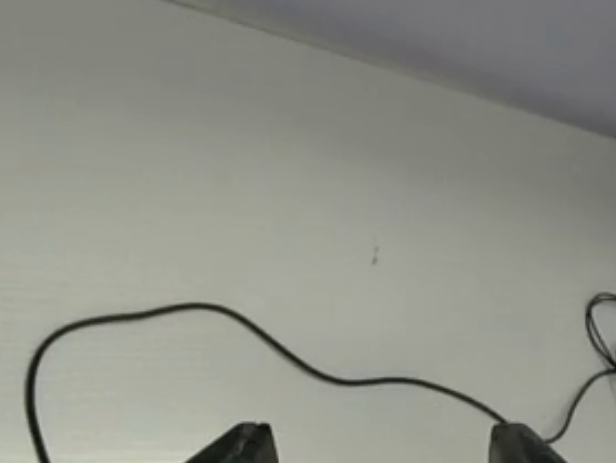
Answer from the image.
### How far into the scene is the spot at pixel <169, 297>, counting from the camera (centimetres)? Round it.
around 50 centimetres

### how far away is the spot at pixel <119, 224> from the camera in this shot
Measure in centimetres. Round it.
around 50 centimetres

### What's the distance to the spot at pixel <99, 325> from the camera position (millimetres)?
around 463 millimetres

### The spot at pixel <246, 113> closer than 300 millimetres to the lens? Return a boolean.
false

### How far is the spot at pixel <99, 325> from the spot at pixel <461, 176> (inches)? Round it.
around 14 inches

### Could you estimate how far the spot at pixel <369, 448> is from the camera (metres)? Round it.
around 0.51 metres

